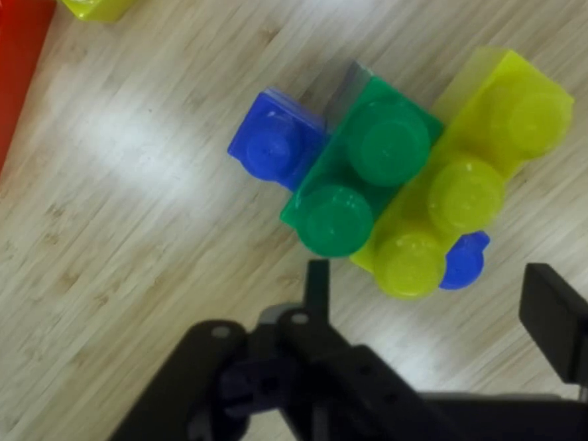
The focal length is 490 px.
The real-world distance between the spot at pixel (555, 10) and the spot at pixel (26, 14) is approximately twenty-seven centimetres.
Along the camera's viewing axis, the spot at pixel (550, 414) is nine centimetres out.
The depth of the spot at pixel (26, 14) is twenty-six centimetres.
The spot at pixel (35, 114) has a depth from the camera of thirty centimetres.
